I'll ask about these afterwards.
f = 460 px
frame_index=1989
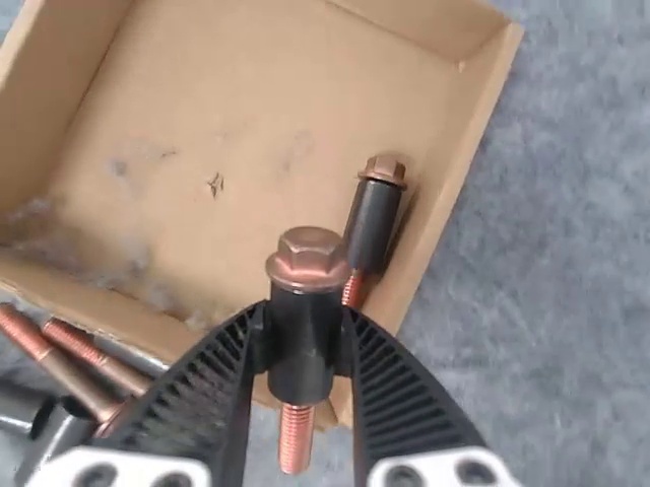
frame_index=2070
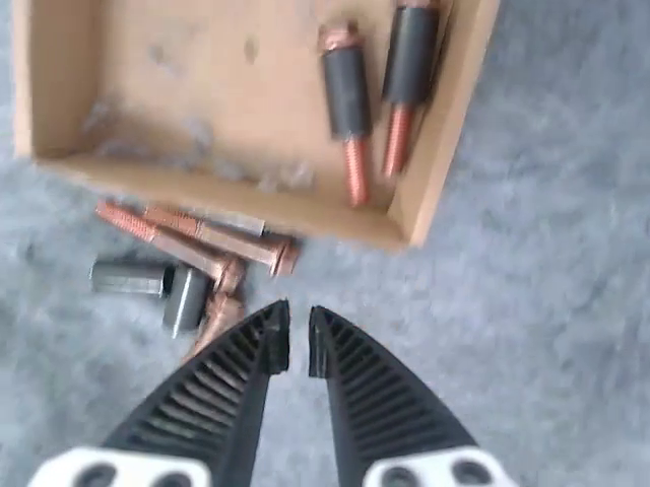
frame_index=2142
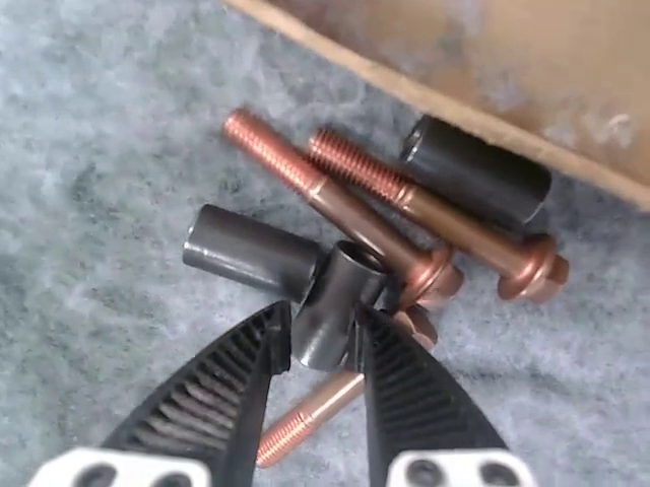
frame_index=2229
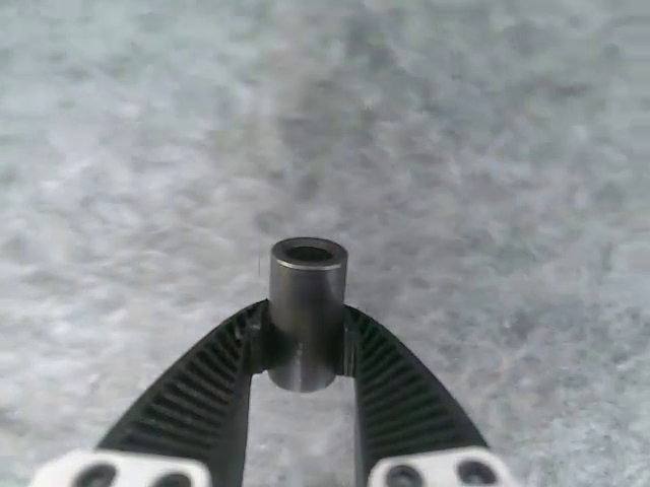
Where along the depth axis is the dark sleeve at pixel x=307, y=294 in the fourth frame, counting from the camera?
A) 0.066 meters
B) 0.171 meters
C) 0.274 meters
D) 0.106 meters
D) 0.106 meters

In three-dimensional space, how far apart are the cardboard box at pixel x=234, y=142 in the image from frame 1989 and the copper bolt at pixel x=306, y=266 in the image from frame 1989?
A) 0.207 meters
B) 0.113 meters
B) 0.113 meters

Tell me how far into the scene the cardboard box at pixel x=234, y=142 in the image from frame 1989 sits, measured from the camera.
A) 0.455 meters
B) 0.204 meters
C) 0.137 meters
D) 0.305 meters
B) 0.204 meters

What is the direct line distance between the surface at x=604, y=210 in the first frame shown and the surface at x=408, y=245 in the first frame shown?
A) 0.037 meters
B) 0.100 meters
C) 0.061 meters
B) 0.100 meters

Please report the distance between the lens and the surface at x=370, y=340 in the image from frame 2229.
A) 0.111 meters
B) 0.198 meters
A) 0.111 meters

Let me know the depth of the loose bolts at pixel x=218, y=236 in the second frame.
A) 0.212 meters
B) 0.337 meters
A) 0.212 meters

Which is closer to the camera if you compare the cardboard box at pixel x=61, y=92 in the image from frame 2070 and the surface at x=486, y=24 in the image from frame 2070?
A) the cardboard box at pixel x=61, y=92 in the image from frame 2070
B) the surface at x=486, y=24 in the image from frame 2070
B) the surface at x=486, y=24 in the image from frame 2070

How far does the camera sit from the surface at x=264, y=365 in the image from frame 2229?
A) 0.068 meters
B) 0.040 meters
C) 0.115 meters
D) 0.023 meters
C) 0.115 meters

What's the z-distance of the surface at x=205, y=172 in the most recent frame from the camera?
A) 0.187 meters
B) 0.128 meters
B) 0.128 meters

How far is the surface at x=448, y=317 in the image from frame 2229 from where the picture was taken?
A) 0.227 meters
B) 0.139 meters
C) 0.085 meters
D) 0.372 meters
B) 0.139 meters

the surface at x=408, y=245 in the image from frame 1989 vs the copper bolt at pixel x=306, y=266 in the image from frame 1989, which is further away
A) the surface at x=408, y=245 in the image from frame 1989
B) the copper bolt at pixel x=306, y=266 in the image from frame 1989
A) the surface at x=408, y=245 in the image from frame 1989

